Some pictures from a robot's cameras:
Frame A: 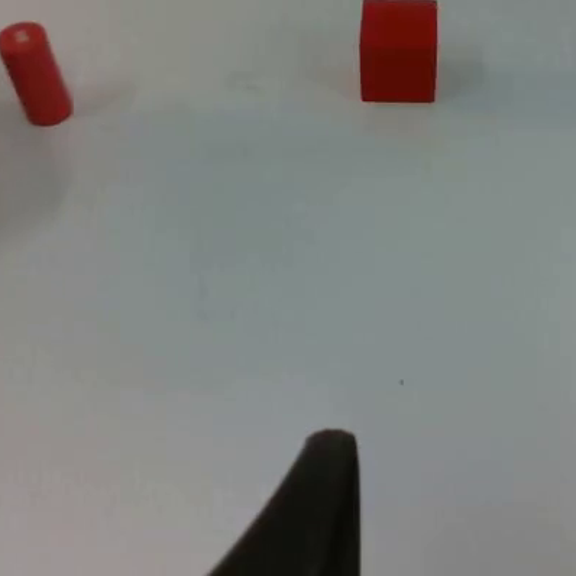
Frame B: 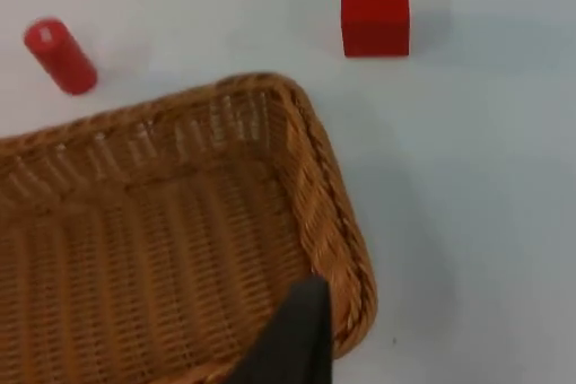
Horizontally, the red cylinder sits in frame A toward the left.
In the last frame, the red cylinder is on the left.
